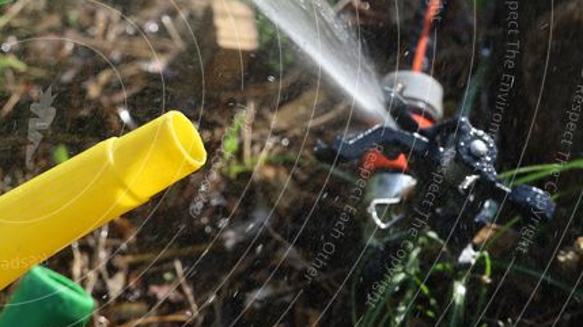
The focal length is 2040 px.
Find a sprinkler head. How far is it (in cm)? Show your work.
Pixel: (435, 174)
Edge pixels: (318, 144), (546, 220)
Apparent size = sqrt((546 - 318)^2 + (220 - 144)^2) = 240 px
Actual size: about 14.7 cm
Depth = focal length * actual size / apparent size = 2040 * 14.7 / 240 = 125.0 cm
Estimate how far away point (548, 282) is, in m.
1.279
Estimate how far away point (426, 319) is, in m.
1.274
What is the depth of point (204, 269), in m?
1.339
